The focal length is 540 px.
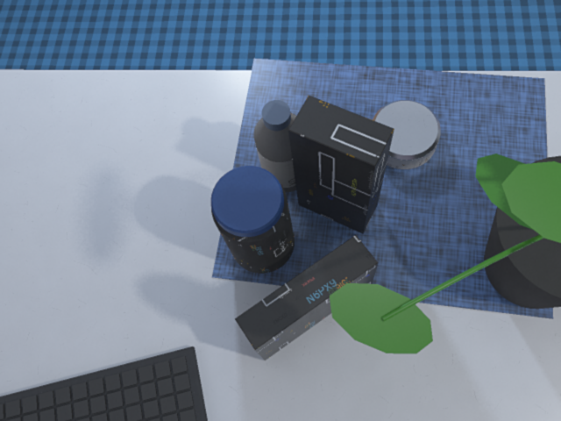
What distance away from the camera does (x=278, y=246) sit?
58.1cm

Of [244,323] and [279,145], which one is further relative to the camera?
[279,145]

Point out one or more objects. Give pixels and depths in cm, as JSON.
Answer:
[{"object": "bottle", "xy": [276, 142], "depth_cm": 58.6}, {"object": "jar", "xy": [253, 218], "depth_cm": 52.4}, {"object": "box", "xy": [338, 162], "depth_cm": 51.8}, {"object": "can", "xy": [409, 132], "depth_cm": 66.7}]

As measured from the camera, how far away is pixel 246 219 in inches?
20.64

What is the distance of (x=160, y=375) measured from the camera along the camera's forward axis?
0.603m

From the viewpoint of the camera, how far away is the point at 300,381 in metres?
0.604

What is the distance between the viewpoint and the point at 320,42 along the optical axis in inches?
63.19

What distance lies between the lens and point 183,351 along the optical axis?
61.4cm

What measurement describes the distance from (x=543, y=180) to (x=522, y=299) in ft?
1.049

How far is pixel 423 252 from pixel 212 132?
31.5cm

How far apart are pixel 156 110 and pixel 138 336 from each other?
30.7 centimetres

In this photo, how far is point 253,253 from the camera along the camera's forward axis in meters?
0.570

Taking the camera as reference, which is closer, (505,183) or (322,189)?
(505,183)

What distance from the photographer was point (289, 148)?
0.593 meters

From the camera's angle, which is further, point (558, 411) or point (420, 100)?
point (420, 100)

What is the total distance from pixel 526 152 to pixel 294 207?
11.76 inches

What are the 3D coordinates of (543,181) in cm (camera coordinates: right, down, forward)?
(14.1, -1.6, 29.1)

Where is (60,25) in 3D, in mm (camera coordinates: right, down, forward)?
(-691, -580, 1710)
